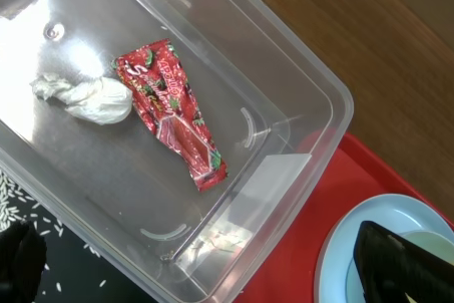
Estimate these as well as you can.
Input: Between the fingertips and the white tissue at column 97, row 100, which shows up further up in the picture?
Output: The white tissue at column 97, row 100.
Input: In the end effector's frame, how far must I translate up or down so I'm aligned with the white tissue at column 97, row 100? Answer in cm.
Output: Down: 2.0 centimeters.
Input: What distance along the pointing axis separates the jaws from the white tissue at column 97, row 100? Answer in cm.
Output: Approximately 15.6 centimeters.
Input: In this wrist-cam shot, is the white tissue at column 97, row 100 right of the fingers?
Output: No
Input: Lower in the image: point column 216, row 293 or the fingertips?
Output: Point column 216, row 293.
